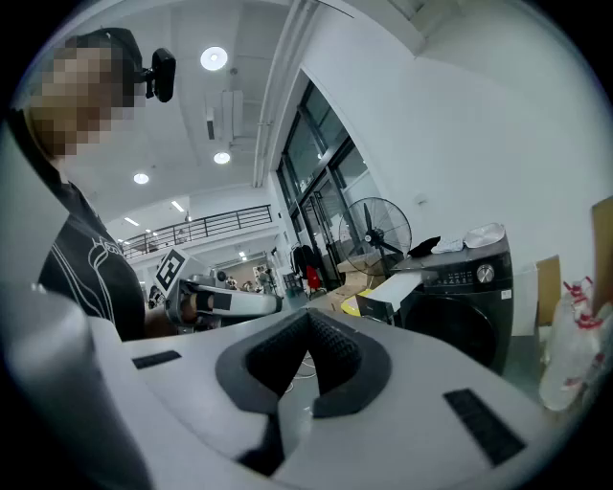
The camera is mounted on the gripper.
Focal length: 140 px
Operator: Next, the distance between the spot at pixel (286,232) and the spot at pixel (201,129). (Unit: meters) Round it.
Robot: 4.1m
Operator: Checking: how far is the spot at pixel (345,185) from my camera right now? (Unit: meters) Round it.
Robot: 2.5m
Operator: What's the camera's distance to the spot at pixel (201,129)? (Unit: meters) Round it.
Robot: 2.9m
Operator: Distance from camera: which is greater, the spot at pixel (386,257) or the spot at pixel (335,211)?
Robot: the spot at pixel (335,211)
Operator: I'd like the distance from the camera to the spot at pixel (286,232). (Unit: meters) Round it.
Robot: 4.8m
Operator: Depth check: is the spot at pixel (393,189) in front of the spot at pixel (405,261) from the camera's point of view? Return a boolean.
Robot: false
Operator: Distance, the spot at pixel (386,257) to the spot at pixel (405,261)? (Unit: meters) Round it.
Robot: 0.6m
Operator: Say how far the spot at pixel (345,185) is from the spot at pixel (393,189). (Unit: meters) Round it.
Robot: 1.3m
